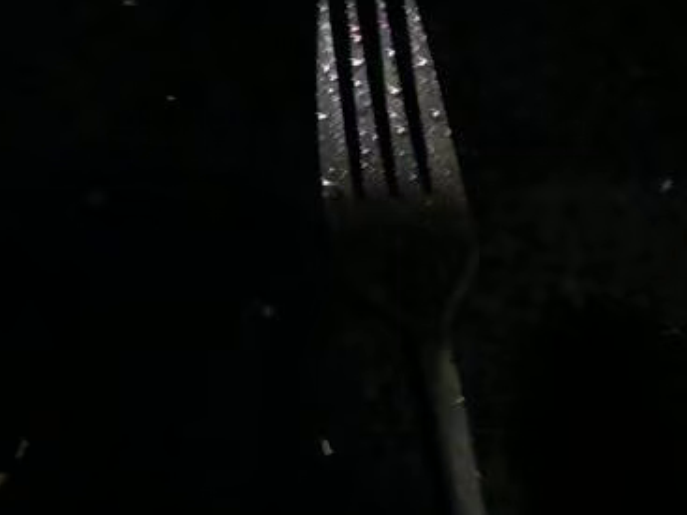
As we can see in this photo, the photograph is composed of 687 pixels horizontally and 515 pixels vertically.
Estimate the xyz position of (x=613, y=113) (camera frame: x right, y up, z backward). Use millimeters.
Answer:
(47, 25, -128)

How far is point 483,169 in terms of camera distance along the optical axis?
116 mm

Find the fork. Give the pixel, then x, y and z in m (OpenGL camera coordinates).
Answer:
(390, 128), at (0.006, 0.017, -0.101)

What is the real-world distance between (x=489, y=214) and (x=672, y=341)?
32 millimetres

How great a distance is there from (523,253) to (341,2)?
0.046m

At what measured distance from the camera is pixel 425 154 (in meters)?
0.099

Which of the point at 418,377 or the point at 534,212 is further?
the point at 534,212

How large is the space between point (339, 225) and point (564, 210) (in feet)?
0.133

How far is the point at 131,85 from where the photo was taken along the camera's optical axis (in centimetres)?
12.8

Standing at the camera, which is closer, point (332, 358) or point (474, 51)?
point (332, 358)

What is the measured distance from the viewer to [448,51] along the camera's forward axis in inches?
5.03

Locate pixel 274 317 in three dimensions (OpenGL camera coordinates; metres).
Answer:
(-0.009, -0.008, -0.099)

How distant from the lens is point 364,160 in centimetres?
9.9

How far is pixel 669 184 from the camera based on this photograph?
124mm

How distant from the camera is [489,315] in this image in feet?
0.345

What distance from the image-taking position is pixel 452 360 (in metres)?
0.090

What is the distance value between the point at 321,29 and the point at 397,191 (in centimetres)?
2.9
